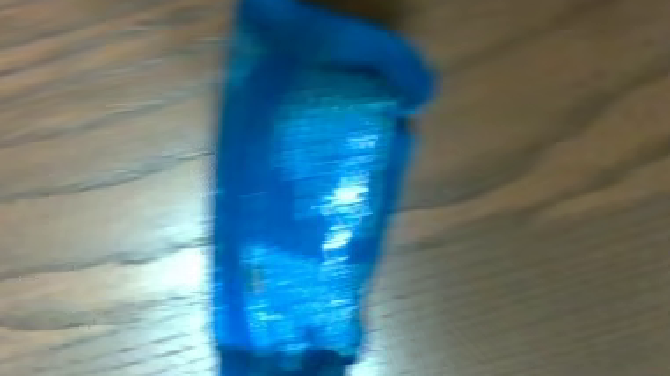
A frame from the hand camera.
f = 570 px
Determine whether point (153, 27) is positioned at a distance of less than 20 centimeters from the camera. yep
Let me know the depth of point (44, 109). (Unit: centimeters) about 15.3 centimeters
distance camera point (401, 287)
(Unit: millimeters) about 181 millimeters
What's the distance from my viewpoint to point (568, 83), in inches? about 6.3 inches
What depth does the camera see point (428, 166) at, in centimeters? about 16.6 centimeters
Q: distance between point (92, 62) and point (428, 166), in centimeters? about 9.5 centimeters
